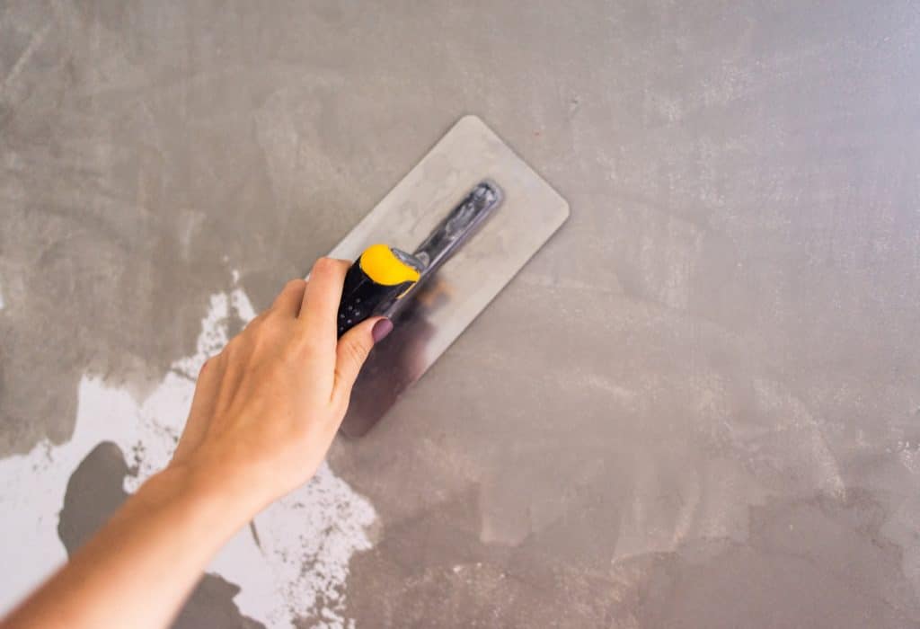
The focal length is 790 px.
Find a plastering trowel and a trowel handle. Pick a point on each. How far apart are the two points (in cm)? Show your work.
Plastering trowel: at (437, 232), depth ≈ 58.4 cm
Trowel handle: at (375, 284), depth ≈ 51.1 cm
Gap in the image plane ≈ 5.6 cm
Depth gap = 58.4 - 51.1 = 7.3 cm
Distance = sqrt(gap in the image plane^2 + depth gap^2) = sqrt(5.6^2 + 7.3^2) = 9.2 cm
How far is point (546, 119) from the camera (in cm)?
60.7
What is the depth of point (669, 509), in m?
0.589
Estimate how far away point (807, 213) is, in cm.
59.7
